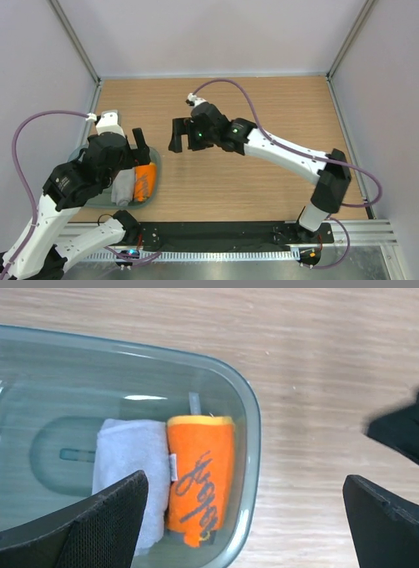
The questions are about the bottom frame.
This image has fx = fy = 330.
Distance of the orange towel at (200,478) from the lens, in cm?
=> I'd say 36.5 cm.
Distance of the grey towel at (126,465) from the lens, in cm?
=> I'd say 34.9 cm.
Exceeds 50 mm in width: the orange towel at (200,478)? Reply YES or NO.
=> YES
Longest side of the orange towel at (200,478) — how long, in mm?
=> I make the orange towel at (200,478) about 146 mm.
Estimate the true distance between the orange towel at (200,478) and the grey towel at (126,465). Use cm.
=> Somewhere around 8.0 cm.
